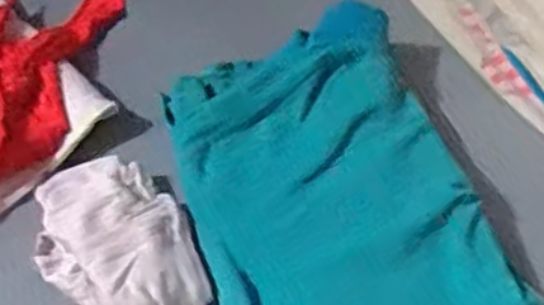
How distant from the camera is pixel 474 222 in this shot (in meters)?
0.611

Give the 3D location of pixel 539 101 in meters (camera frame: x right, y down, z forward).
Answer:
(0.232, -0.044, 0.713)

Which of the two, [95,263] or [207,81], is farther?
[207,81]

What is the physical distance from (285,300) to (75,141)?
22.3 cm

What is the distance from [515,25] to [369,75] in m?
0.154

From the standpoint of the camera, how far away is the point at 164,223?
2.031 feet

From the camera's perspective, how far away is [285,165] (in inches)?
26.02

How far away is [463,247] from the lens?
1.992 feet

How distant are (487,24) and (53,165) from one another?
1.326ft

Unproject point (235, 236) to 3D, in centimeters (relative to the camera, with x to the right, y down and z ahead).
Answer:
(-2.8, 6.5, 63.3)

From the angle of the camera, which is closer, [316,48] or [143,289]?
[143,289]

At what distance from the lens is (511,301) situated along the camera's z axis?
0.587 metres

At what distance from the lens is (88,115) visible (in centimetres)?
67.1

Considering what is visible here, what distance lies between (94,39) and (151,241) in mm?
256

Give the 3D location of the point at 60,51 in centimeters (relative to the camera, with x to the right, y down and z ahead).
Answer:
(-19.8, -9.5, 76.3)

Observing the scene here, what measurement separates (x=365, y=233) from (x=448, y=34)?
0.233 metres

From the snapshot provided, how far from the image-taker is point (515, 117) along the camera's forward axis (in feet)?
2.302

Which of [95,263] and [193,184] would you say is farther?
[193,184]

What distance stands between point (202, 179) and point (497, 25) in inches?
12.10

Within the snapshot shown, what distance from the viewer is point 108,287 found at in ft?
1.929

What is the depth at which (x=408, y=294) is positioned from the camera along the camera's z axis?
599 mm
